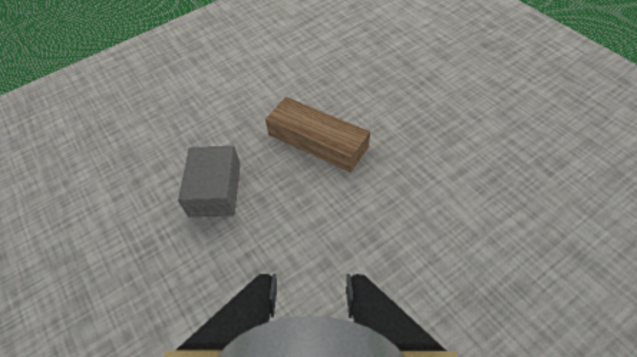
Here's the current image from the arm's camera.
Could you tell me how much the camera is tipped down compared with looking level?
~54 degrees
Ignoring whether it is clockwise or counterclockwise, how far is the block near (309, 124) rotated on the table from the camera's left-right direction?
~32 degrees
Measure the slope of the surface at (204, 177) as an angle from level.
~0 degrees
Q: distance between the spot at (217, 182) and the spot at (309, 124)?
~10.6 cm
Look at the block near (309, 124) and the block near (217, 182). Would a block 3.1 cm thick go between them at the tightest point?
Yes
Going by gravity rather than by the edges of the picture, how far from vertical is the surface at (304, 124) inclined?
~90 degrees
